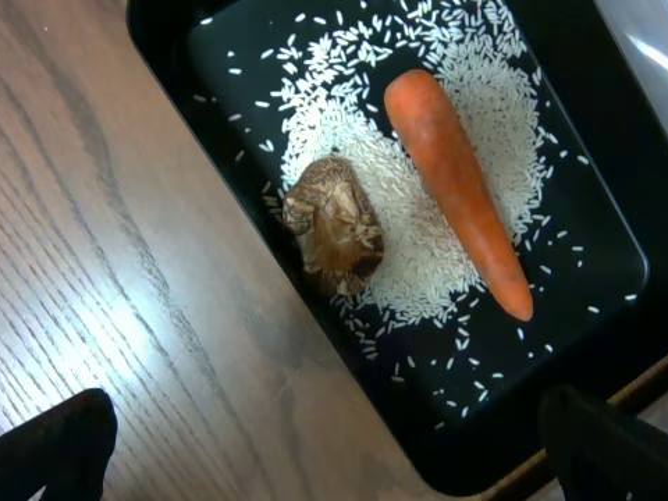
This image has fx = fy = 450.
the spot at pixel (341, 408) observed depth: 24 centimeters
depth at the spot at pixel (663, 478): 6 centimeters
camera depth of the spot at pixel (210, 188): 23 centimeters
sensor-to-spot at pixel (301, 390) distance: 24 centimeters
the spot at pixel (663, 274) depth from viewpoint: 25 centimeters
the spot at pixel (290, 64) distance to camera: 23 centimeters
